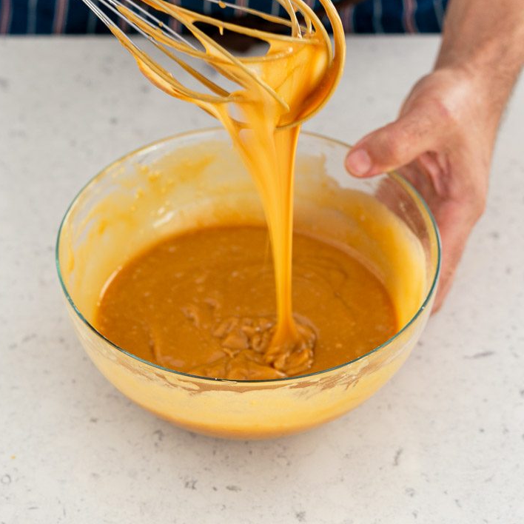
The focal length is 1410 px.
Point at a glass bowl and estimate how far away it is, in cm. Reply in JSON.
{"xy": [231, 197], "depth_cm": 89.9}
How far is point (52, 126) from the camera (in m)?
0.999
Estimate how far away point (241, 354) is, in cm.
77.5
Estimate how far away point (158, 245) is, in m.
0.862
